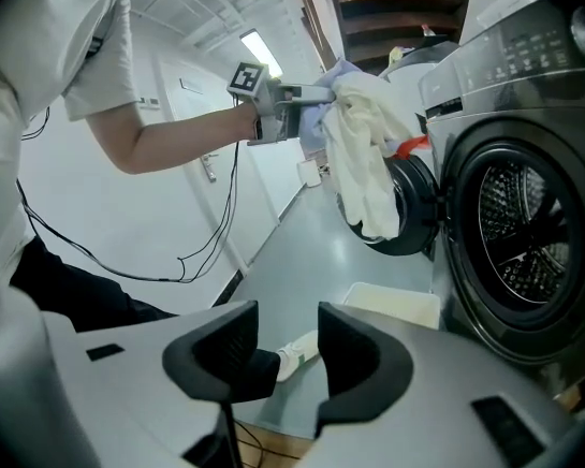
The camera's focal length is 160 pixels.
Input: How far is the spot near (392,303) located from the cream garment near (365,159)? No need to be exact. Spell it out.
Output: Sixty-five centimetres
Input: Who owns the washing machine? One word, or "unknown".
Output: Unknown
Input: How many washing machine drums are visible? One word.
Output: One
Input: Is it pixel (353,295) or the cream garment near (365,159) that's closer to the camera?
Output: The cream garment near (365,159)
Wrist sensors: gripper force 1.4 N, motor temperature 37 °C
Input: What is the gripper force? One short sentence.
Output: The gripper force is 1.4 N.
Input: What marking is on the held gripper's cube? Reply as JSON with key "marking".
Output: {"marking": "black and white square fiducial tag"}
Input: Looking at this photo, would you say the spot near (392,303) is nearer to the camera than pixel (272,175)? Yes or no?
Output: Yes
